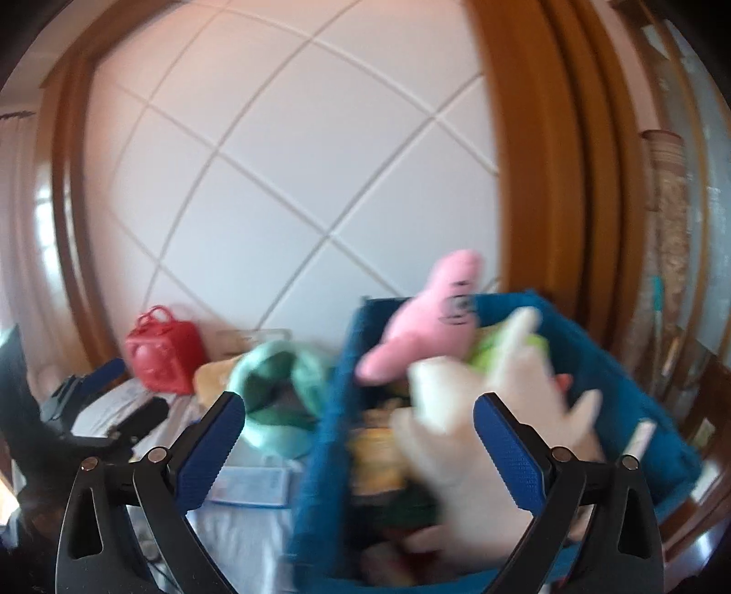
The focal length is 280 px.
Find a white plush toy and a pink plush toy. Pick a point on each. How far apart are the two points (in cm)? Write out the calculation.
White plush toy: at (480, 527), depth ~ 16.5 cm
Pink plush toy: at (437, 322), depth ~ 34.4 cm
Difference in the image plane ~ 16.1 cm
Depth difference = 34.4 - 16.5 = 17.9 cm
Total distance = sqrt(difference in the image plane**2 + depth difference**2) = sqrt(16.1**2 + 17.9**2) = 24.1 cm
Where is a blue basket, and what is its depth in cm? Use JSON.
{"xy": [331, 467], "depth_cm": 22.8}
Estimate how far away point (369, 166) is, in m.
0.64
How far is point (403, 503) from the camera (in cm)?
22.9
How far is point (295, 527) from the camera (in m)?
0.16
